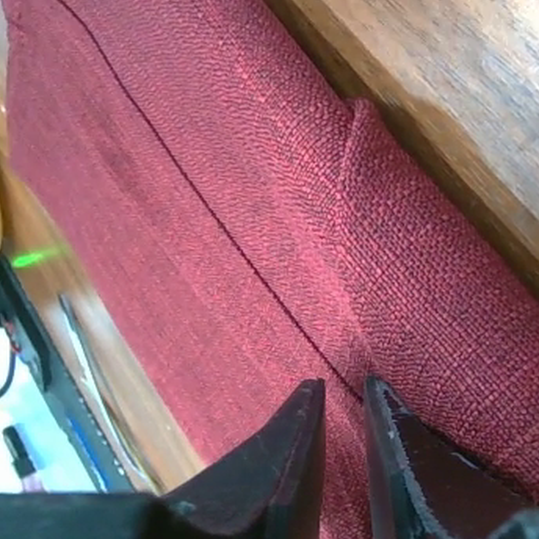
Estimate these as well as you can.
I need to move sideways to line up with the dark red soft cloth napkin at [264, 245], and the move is 21 millimetres to the left.
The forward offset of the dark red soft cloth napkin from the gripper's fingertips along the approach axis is 36 millimetres.
